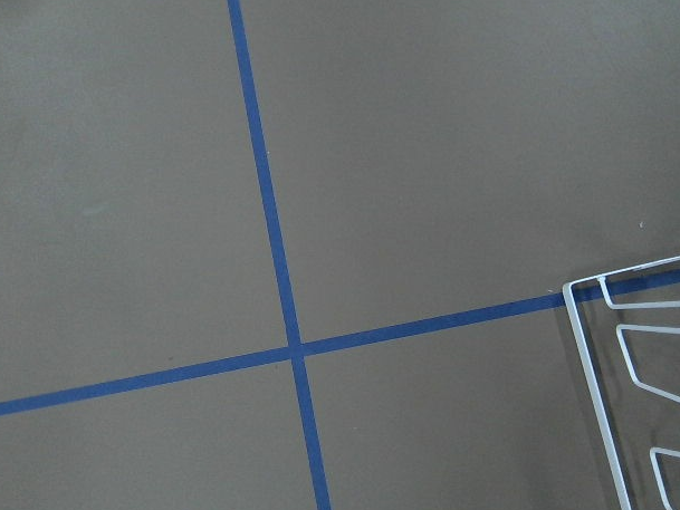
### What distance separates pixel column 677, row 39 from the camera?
Roughly 415 mm

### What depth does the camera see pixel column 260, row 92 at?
Roughly 434 mm

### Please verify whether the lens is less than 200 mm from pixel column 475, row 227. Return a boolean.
False

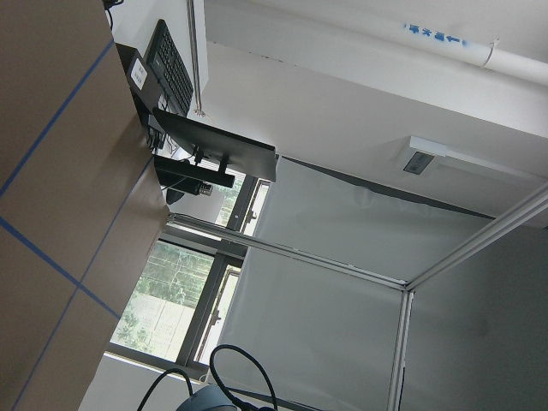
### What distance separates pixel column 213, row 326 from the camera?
Roughly 2316 mm

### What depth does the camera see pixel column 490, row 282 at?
Roughly 2445 mm

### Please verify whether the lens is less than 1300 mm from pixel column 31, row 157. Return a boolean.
True

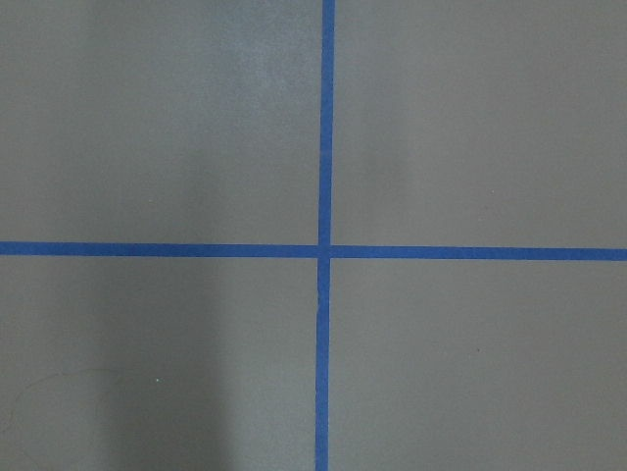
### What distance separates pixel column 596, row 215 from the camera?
Roughly 377 mm

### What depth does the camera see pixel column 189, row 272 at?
Roughly 355 mm

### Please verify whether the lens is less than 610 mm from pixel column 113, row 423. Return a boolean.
True

